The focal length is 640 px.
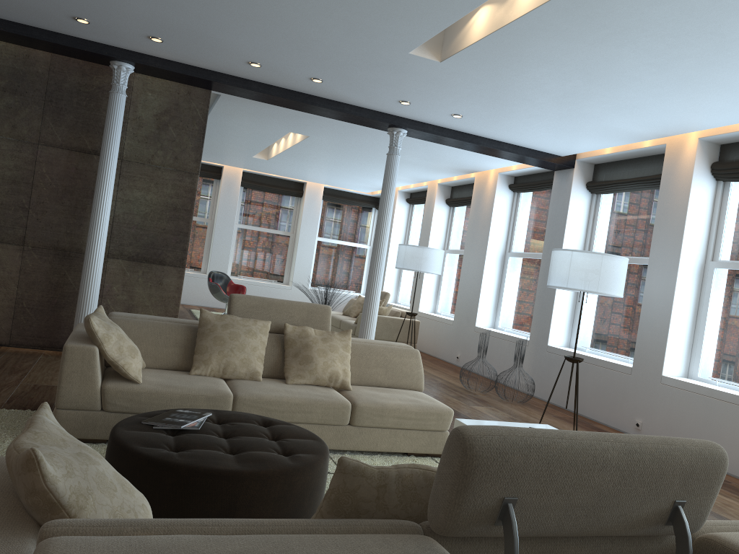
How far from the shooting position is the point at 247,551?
1.20m

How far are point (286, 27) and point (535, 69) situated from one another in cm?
195

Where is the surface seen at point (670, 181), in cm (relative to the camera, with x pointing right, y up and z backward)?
(303, 96, -644)

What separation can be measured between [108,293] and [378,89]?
3410 mm

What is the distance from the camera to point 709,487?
163 centimetres

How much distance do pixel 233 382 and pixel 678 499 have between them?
10.4 ft

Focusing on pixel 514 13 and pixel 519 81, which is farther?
pixel 519 81

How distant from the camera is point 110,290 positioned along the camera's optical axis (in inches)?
258

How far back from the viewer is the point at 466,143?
7.43m

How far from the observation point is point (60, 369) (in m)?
3.64

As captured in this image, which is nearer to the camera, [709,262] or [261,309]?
[261,309]

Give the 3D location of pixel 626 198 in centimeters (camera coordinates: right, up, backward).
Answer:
(302, 92, -753)

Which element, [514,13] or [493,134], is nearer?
[514,13]

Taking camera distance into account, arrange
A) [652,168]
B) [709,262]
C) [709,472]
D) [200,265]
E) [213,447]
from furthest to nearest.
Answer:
[200,265] > [652,168] > [709,262] > [213,447] > [709,472]

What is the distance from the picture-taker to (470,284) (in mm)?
9916

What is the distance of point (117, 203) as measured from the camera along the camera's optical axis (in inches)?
257

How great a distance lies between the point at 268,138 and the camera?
959cm

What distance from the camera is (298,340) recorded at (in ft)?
15.2

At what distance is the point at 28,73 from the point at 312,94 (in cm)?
274

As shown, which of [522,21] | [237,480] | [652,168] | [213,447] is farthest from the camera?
[652,168]

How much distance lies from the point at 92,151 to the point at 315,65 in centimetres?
248

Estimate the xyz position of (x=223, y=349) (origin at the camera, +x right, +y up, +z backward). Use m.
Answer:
(-0.99, -0.49, -4.34)

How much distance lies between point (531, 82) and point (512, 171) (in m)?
4.06
